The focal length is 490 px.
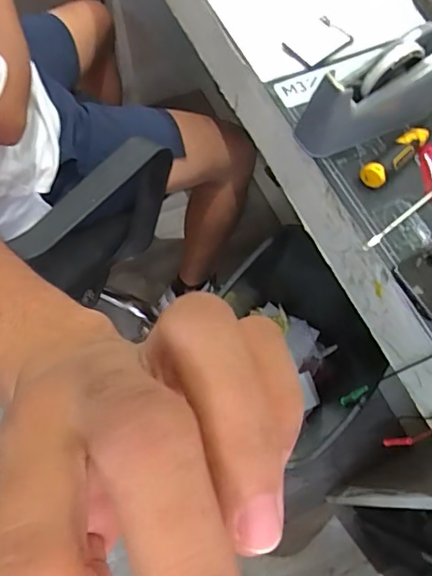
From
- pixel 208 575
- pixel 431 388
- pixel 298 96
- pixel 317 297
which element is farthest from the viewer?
pixel 317 297

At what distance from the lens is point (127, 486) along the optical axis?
8.6 cm

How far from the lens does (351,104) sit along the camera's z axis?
0.604m

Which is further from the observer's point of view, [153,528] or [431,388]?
[431,388]

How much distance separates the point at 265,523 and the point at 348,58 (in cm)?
76.2

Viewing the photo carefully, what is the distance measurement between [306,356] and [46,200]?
2.307 feet

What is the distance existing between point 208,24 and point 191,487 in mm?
848

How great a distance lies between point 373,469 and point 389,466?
0.041m

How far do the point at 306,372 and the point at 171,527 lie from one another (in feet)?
3.551

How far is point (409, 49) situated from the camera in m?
0.593

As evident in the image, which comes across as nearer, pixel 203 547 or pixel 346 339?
pixel 203 547

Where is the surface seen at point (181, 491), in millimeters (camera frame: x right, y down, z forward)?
(-6, 36, 87)

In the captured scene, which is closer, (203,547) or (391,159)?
(203,547)

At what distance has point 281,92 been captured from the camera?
2.275ft

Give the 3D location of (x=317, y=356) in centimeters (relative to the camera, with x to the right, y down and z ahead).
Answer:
(24.4, 16.4, 118.6)

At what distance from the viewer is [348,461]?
48.82 inches

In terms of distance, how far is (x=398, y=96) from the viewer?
2.096 ft

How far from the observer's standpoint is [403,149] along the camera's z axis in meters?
0.632

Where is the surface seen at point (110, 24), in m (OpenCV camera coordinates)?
(-0.221, -0.551, 1.027)

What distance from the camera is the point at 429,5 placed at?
2.662ft

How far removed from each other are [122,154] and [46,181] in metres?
0.127

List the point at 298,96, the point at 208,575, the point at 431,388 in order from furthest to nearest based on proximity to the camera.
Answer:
the point at 298,96, the point at 431,388, the point at 208,575

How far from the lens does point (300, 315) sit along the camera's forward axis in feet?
3.964
